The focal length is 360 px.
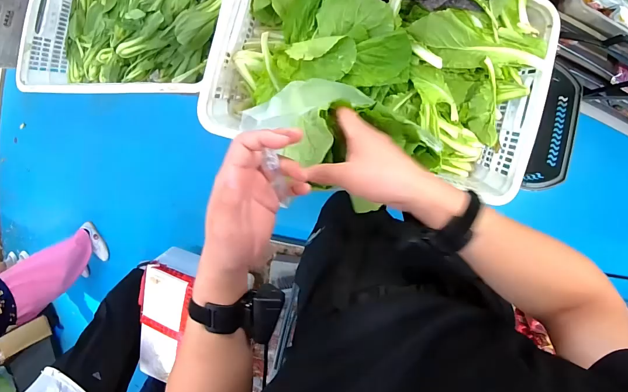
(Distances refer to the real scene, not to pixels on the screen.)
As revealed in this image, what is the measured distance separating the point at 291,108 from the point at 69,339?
7.841 ft

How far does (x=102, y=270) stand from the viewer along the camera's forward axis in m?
1.814

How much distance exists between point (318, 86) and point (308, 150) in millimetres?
120

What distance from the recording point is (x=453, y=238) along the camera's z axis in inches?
14.42

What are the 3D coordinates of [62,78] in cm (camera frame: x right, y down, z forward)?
(-74.3, -33.1, 81.5)

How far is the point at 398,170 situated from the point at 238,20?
1.484 ft

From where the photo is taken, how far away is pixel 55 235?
1.709m

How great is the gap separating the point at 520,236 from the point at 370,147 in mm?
189

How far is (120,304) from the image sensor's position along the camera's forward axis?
1319mm

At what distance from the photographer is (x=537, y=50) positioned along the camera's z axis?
53.3 centimetres

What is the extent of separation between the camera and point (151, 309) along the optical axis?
1.268 meters

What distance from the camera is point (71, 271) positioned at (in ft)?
4.796

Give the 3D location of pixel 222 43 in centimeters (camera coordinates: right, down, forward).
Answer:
(-16.9, -26.9, 58.8)

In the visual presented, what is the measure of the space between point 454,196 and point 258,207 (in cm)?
20.5

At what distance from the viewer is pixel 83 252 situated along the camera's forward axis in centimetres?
155.4

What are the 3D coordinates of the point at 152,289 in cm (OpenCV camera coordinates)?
(-63.1, 35.7, 126.0)

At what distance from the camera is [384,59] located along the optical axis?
2.023 feet
